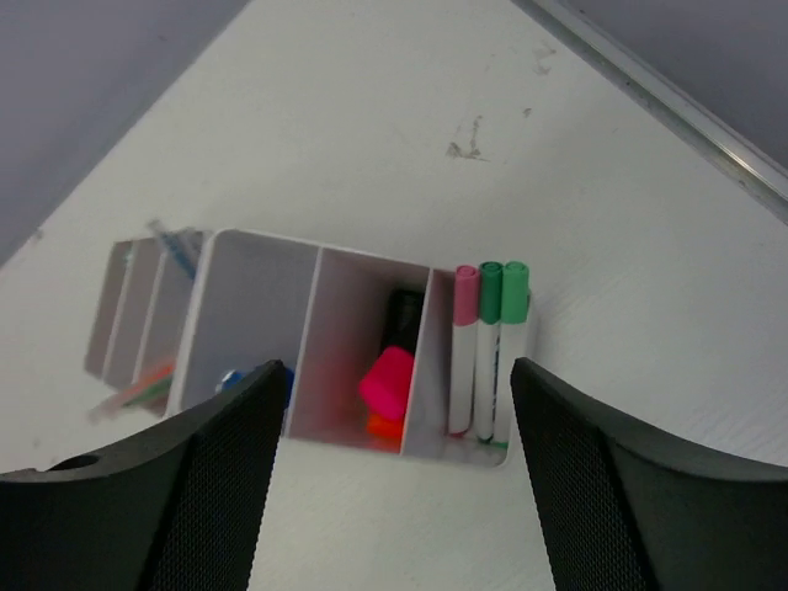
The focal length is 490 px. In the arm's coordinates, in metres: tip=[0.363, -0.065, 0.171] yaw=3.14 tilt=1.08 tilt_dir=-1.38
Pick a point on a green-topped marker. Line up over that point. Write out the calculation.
Green-topped marker: pixel (488, 329)
Spot straight below the gripper: (474, 370)
Gap right in the image ≈ 0.009 m
Gap up in the image ≈ 0.020 m
Image right, in the arm's axes = (cos(yaw), sin(yaw)) = (cos(3.14), sin(3.14)) = (-1.000, 0.002)
Image up, in the arm's axes = (-sin(yaw), cos(yaw)) = (-0.002, -1.000)
Move = gap right × image right + gap up × image up = 0.009 × (-1.000, 0.002) + 0.020 × (-0.002, -1.000) = (-0.009, -0.020) m
New position = tip + move = (0.363, -0.065) + (-0.009, -0.020) = (0.354, -0.085) m
Distance to move = √((-0.009)² + (-0.020)²) = 0.022 m
Lined up already (within 0.02 m)? 0.022 ≥ 0.02, so no
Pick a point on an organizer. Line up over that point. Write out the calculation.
Organizer: pixel (329, 288)
Spot straight below the gripper: (474, 370)
Gap right in the image ≈ -0.065 m
Gap up in the image ≈ 0.041 m
Image right, in the arm's axes = (cos(yaw), sin(yaw)) = (cos(3.14), sin(3.14)) = (-1.000, 0.002)
Image up, in the arm's axes = (-sin(yaw), cos(yaw)) = (-0.002, -1.000)
Move = gap right × image right + gap up × image up = -0.065 × (-1.000, 0.002) + 0.041 × (-0.002, -1.000) = (0.065, -0.041) m
New position = tip + move = (0.363, -0.065) + (0.065, -0.041) = (0.428, -0.106) m
Distance to move = √(0.065² + (-0.041)²) = 0.077 m
Lined up already (within 0.02 m)? 0.077 ≥ 0.02, so no
